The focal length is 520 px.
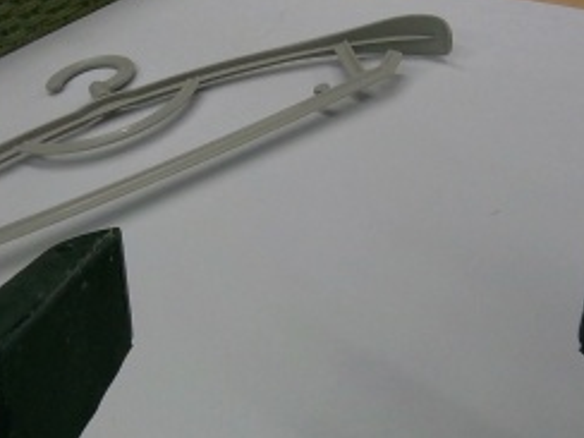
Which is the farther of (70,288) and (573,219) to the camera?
(573,219)

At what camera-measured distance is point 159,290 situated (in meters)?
0.234

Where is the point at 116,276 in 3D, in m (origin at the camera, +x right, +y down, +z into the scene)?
(-0.030, 0.010, 0.089)

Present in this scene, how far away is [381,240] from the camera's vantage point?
0.775 ft

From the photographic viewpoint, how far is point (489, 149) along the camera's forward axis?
0.270 m

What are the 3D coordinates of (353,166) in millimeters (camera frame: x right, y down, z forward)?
(33, -28, 275)

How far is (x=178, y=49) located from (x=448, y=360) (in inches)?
12.42

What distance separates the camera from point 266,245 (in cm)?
24.4

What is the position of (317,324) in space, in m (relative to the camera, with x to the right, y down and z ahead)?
(0.010, 0.042, 0.210)

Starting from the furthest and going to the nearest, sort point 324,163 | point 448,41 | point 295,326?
point 448,41 → point 324,163 → point 295,326

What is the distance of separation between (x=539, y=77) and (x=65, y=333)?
0.315 m

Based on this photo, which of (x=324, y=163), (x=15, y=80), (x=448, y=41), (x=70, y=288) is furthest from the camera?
(x=15, y=80)

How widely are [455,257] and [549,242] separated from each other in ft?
0.133

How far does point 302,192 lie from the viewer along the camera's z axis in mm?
266

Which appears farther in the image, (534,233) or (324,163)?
(324,163)

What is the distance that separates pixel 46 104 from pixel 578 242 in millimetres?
344

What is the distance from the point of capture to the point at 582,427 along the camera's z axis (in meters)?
0.166

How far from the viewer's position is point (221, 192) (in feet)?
0.903

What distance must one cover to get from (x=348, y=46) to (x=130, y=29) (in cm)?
20.6

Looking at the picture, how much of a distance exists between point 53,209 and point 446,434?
0.217 meters

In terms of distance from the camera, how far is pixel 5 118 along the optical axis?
36.3 cm

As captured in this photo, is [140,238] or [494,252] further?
[140,238]

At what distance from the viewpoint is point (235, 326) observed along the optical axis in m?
0.214
